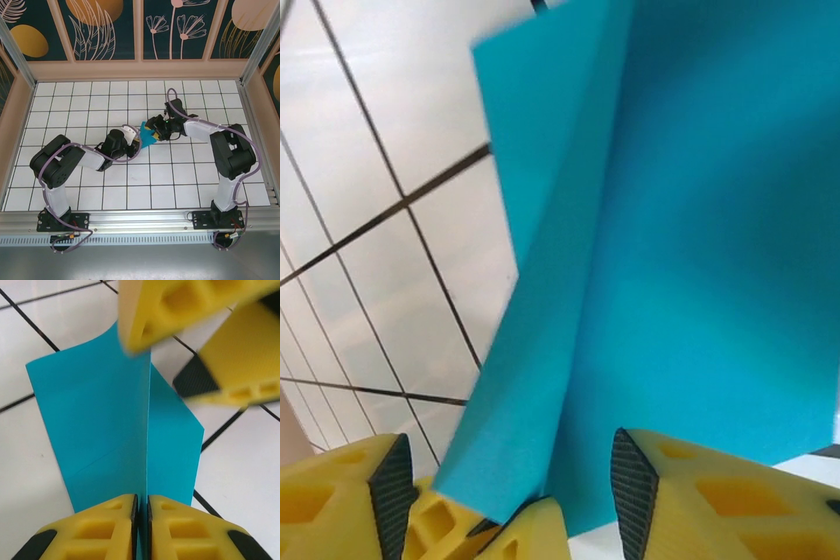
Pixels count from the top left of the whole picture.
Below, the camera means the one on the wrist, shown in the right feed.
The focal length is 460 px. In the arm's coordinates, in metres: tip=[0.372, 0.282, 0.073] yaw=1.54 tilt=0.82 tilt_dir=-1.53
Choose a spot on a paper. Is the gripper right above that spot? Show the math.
Paper: at (712, 233)
Spot straight below the gripper: (659, 337)
Error right in the picture ~ 0.008 m
Error up in the picture ~ 0.033 m
Picture right, in the arm's axes = (cos(yaw), sin(yaw)) = (cos(1.54), sin(1.54)) = (0.031, 1.000)
Picture up, in the arm's axes = (-sin(yaw), cos(yaw)) = (-1.000, 0.031)
Move = error right * picture right + error up * picture up = 0.008 * (0.031, 1.000) + 0.033 * (-1.000, 0.031) = (-0.033, 0.009) m
Target = tip + move = (0.372, 0.282) + (-0.033, 0.009) = (0.339, 0.291) m
Distance to move = sqrt((-0.033)**2 + 0.009**2) = 0.034 m
Lined up (within 0.02 m)? 0.034 >= 0.02, so no
